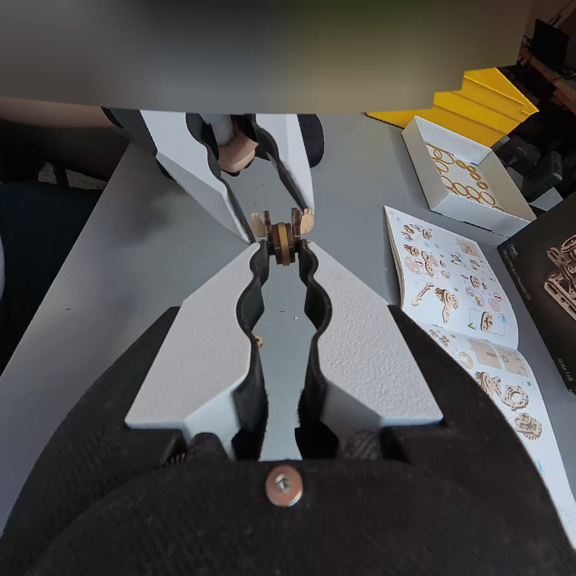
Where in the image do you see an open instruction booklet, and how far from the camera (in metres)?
(454, 301), 0.307 metres

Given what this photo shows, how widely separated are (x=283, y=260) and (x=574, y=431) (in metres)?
0.34

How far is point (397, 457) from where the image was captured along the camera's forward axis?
0.203ft

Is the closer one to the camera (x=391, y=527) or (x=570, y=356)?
(x=391, y=527)

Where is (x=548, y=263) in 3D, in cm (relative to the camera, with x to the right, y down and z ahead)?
(29.9, -3.1, 35.0)

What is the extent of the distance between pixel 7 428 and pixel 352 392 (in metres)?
0.18

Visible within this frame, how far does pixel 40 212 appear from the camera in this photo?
13.51 inches

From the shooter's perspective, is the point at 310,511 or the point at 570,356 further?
the point at 570,356

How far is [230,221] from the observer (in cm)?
14.1

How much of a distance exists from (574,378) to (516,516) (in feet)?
1.20

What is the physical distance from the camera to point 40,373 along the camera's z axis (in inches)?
6.61

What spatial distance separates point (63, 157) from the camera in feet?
1.19

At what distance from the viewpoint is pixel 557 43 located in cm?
174.5

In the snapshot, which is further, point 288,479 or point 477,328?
point 477,328

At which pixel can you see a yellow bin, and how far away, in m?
(478, 106), 0.483 m

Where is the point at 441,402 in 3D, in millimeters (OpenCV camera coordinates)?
(33, 24, 68)

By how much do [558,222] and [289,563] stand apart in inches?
17.53

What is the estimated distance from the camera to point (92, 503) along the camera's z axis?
0.177ft

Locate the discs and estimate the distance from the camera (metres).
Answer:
(281, 241), 0.136 metres

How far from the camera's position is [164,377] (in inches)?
2.92
